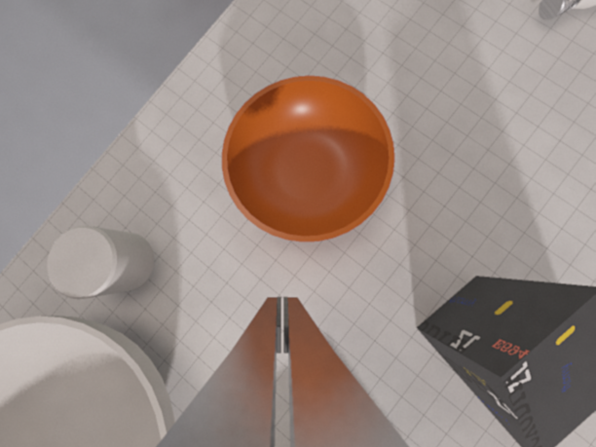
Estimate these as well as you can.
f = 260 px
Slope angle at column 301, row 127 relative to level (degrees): 29
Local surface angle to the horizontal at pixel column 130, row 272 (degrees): 90
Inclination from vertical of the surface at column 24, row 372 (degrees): 49
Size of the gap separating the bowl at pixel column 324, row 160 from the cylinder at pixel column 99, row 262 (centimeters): 6.2
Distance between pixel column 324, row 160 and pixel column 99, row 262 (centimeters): 13.3
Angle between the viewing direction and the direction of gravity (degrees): 8
